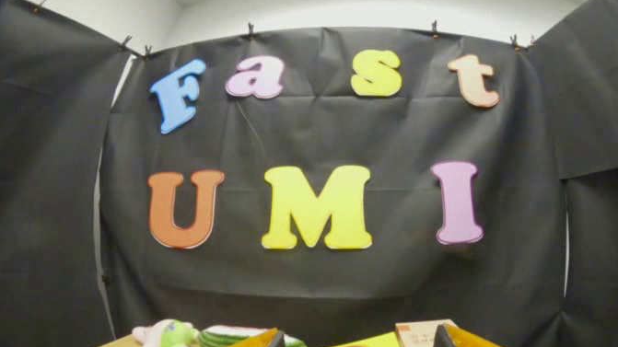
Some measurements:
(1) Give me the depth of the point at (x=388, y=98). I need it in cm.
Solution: 115.6 centimetres
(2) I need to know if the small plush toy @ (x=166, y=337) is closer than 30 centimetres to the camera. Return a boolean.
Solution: false
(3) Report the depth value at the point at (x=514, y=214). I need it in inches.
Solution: 34.6 inches
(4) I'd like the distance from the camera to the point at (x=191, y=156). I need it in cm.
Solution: 125.0 centimetres
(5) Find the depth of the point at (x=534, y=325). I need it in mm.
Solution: 717 millimetres
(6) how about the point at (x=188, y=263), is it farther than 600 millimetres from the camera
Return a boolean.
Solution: true
